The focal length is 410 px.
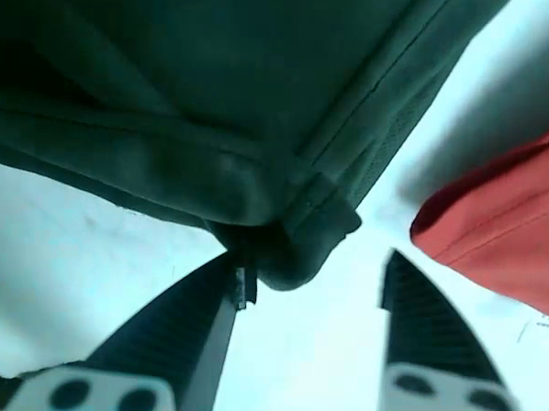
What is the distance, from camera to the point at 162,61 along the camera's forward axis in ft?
0.44

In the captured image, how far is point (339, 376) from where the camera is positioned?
0.715 ft

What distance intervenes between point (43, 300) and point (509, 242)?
0.21 metres

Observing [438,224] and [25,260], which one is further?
[25,260]

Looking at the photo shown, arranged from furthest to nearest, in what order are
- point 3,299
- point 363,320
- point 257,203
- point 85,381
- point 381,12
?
1. point 3,299
2. point 363,320
3. point 257,203
4. point 381,12
5. point 85,381

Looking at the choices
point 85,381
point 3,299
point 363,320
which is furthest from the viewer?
point 3,299

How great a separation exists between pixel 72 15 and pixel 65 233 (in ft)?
0.32

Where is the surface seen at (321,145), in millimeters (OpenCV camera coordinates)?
(15, -20, 134)

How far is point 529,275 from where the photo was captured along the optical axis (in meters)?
0.14

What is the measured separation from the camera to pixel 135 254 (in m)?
0.19

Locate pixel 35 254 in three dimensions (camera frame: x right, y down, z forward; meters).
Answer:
(-0.112, 0.023, 0.196)

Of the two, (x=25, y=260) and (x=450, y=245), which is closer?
(x=450, y=245)

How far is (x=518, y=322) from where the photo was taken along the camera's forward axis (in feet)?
0.59

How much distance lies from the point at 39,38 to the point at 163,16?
4.2 centimetres

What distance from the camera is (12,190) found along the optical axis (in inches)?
6.92

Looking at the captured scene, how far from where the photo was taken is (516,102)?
126 millimetres

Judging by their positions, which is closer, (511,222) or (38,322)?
(511,222)

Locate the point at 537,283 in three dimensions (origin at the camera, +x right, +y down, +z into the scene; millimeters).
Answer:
(88, 26, 138)

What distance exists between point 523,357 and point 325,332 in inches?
3.59

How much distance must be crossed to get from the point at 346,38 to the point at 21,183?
5.58 inches

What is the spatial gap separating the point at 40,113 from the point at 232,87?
65 mm

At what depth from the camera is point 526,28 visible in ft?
0.38

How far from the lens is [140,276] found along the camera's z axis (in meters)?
0.20
